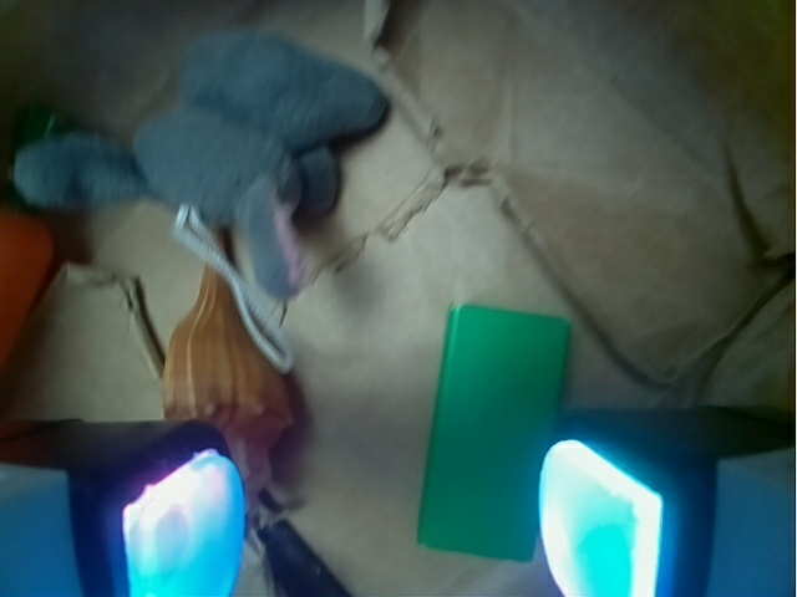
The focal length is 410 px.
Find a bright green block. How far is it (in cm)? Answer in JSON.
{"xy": [504, 357], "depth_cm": 10.0}
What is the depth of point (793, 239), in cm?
8.8
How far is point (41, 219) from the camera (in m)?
0.122
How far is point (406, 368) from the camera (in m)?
0.118
